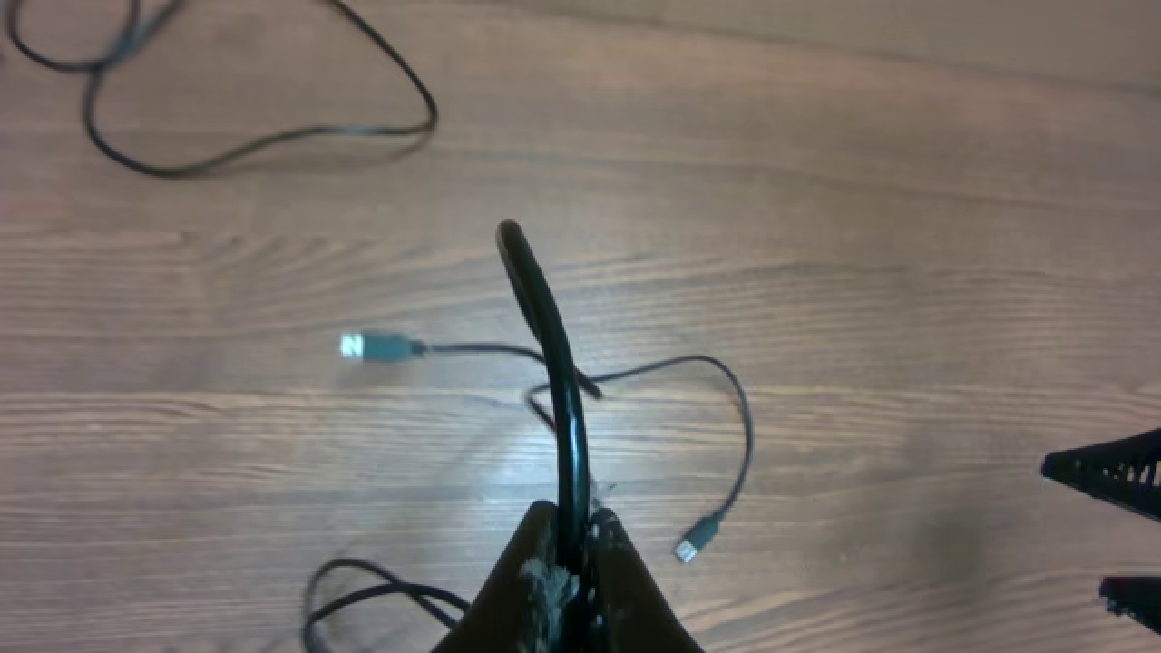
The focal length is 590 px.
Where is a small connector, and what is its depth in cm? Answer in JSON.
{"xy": [702, 532], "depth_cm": 45.6}
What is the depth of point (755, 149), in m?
0.58
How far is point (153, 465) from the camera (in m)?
0.39
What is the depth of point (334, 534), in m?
0.41
